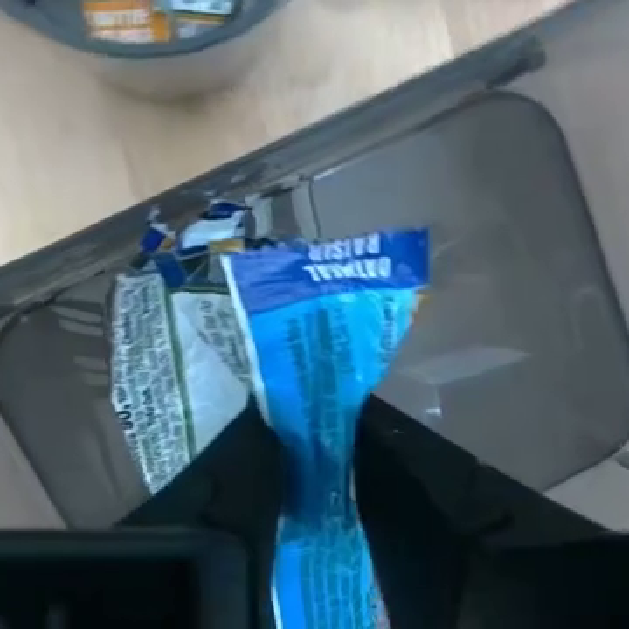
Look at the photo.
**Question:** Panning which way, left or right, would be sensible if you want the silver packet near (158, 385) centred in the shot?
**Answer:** Left.

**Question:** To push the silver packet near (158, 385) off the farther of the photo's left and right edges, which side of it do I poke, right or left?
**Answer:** Left.

